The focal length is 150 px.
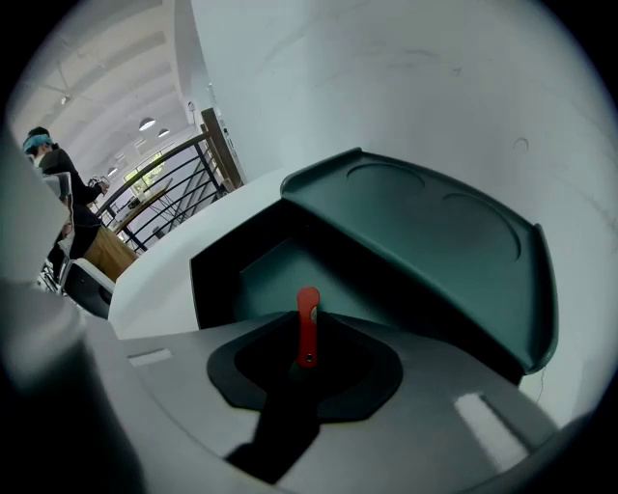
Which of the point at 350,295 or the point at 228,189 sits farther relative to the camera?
the point at 228,189

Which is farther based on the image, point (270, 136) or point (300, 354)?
point (270, 136)

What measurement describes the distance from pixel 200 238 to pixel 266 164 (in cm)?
36.8

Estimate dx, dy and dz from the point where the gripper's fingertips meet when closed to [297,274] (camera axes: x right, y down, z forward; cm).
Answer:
(-0.5, -2.0, 4.1)

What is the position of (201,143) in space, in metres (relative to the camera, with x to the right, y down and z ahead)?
(-1.418, -1.305, 1.420)

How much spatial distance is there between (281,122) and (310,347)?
1.331ft

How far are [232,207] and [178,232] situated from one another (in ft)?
0.518

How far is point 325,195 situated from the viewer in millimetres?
127

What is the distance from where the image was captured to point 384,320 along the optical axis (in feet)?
0.336

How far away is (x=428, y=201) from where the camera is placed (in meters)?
0.097

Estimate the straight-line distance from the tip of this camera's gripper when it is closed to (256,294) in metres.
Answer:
0.059

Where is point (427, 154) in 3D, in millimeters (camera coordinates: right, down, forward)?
(126, -94, 116)

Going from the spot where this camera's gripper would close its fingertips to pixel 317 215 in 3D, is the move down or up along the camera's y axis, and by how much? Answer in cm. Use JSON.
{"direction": "up", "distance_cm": 7.5}

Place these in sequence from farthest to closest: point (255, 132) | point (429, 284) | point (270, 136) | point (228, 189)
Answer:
1. point (228, 189)
2. point (255, 132)
3. point (270, 136)
4. point (429, 284)

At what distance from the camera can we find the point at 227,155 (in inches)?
60.27

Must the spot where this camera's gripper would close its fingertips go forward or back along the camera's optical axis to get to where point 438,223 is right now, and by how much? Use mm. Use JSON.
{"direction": "back", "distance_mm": 25}

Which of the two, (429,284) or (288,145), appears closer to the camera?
(429,284)

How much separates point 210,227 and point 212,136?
185.2cm

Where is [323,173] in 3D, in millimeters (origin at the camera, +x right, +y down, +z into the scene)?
(16, -78, 154)

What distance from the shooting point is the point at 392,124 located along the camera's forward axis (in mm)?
125

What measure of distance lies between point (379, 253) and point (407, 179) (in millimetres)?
94

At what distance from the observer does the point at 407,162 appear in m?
0.136

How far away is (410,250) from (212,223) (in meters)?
0.325

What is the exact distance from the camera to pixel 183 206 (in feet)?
7.171

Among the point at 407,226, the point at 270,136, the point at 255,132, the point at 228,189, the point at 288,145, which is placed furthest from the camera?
the point at 228,189

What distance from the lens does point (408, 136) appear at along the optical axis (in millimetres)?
120

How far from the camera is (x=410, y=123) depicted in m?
0.109
